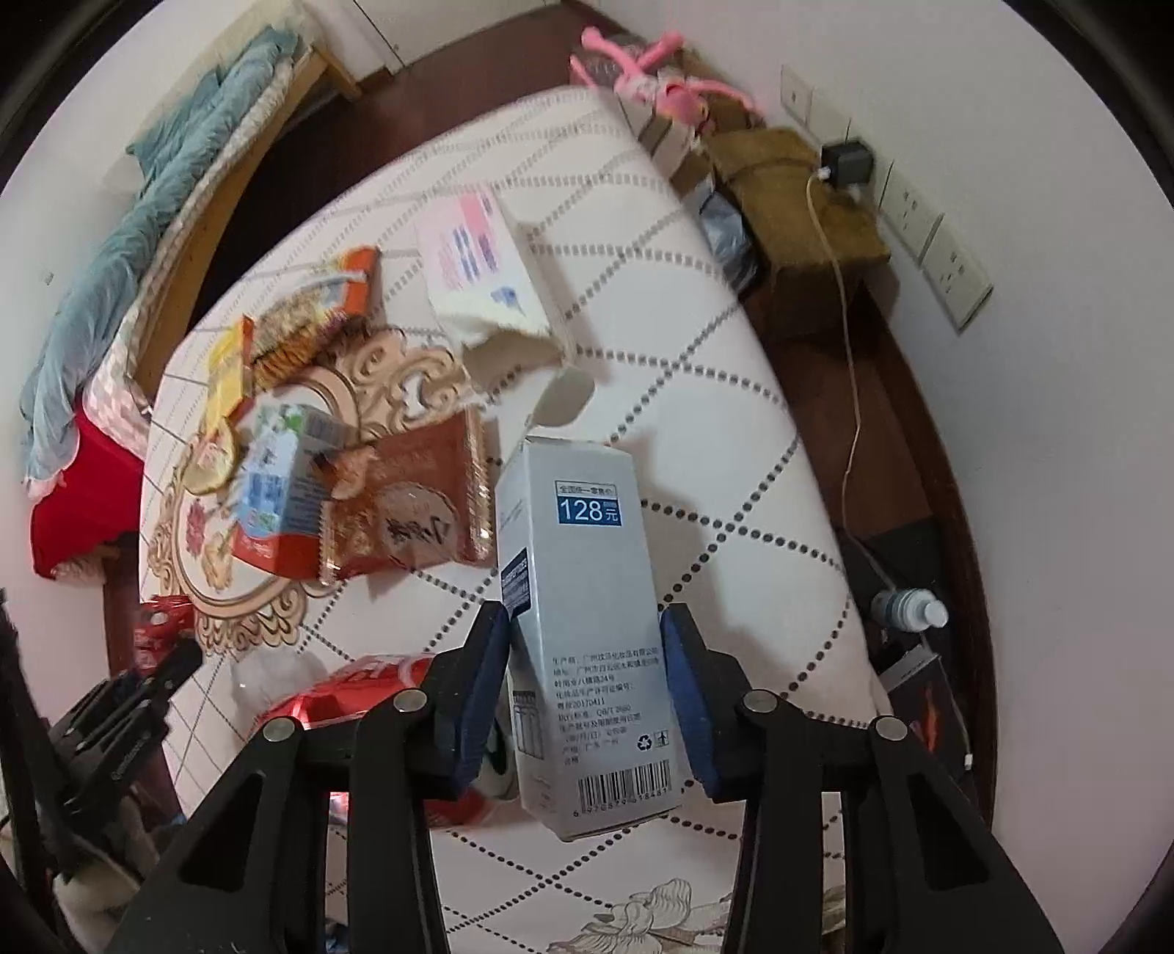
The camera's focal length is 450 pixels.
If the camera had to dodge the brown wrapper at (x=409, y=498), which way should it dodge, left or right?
right
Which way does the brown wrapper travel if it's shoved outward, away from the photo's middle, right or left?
left
